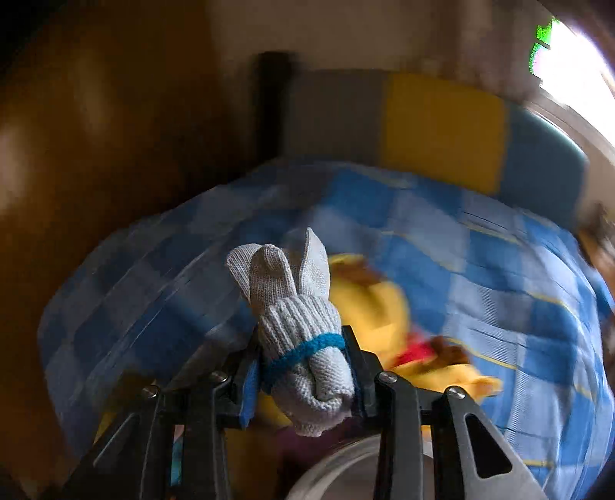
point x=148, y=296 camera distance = 420 mm.
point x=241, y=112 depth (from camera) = 1037 mm.
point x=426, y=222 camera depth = 455 mm.
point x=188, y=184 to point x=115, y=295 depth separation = 578 mm.
